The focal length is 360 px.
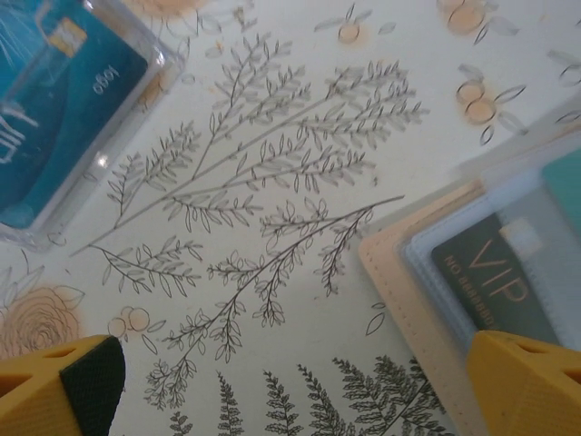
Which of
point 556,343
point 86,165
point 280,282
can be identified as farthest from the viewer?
point 86,165

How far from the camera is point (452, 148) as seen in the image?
12.6 centimetres

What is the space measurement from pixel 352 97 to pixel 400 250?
0.199 feet

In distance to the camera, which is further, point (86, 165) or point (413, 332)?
point (86, 165)

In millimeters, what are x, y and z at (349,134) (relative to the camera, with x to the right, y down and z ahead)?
(24, -32, 135)

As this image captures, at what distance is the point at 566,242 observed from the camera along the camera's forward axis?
0.104 meters

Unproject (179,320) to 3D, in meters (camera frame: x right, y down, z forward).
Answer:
(-0.042, 0.040, 0.139)

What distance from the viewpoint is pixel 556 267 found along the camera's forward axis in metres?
0.104

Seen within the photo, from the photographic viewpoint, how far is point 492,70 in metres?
0.127

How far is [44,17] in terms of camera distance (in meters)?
0.127

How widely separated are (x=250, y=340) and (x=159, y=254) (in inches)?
1.99

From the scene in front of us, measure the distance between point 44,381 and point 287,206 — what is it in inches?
3.55

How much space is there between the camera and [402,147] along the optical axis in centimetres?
13.0

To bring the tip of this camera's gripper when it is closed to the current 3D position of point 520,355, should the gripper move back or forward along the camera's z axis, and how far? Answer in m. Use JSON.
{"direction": "back", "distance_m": 0.019}

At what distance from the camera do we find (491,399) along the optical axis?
84mm

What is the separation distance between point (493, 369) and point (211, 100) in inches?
5.30

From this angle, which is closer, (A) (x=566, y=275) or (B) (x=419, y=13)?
(A) (x=566, y=275)

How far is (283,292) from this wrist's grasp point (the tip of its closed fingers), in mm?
39

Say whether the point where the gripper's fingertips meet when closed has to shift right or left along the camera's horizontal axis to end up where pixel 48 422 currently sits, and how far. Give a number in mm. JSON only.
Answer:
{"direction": "left", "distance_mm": 48}

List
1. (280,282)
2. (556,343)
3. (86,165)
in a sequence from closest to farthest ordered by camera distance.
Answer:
(556,343) → (280,282) → (86,165)

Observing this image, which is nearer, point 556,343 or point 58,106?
point 556,343

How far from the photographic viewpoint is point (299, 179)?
0.137m

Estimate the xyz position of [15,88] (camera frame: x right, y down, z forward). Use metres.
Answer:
(-0.099, -0.047, 0.129)

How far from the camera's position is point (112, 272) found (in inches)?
5.84

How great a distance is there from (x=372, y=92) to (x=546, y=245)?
78 millimetres

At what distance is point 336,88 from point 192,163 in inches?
2.58

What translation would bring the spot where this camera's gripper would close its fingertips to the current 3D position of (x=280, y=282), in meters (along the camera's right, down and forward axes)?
(-0.004, -0.011, 0.039)
